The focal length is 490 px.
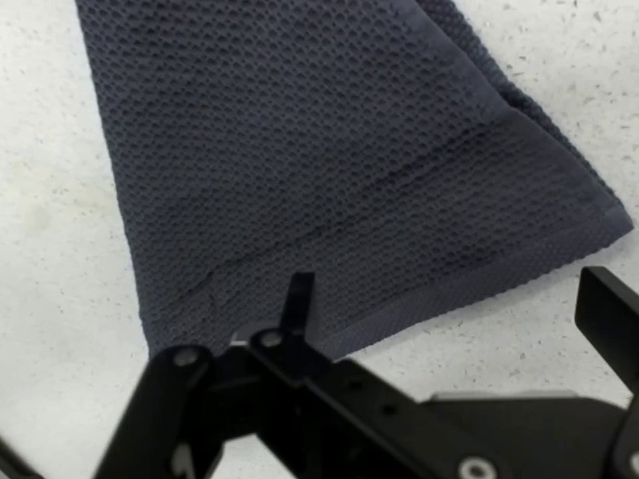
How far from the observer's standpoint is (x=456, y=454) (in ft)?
0.231

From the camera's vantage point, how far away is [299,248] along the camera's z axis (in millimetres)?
257

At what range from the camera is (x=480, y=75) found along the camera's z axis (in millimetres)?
182

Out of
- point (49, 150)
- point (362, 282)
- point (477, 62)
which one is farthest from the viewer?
point (49, 150)

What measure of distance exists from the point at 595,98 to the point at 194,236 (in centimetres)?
20.2

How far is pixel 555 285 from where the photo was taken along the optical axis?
0.730 feet

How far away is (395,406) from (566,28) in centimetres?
16.0

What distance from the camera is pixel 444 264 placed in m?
0.229

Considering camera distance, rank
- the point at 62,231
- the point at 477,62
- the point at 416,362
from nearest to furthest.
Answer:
the point at 477,62 < the point at 416,362 < the point at 62,231

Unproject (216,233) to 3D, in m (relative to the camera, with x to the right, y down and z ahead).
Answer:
(-0.055, -0.003, 0.267)

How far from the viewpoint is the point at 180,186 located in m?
0.257

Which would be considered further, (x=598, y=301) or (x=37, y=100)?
(x=37, y=100)

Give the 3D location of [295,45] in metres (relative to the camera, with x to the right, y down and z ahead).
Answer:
(-0.010, -0.084, 0.211)

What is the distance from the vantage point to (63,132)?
0.289m

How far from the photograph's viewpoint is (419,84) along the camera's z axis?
19.4 centimetres

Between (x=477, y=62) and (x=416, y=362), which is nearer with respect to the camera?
(x=477, y=62)

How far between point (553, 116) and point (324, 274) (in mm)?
134

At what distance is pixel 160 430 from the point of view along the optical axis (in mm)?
88

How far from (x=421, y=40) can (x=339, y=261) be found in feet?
0.376

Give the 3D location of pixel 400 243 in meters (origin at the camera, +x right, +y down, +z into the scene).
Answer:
(0.040, 0.002, 0.235)

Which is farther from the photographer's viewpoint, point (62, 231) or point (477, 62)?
point (62, 231)

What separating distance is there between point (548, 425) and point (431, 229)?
0.148 meters

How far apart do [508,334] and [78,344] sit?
318mm
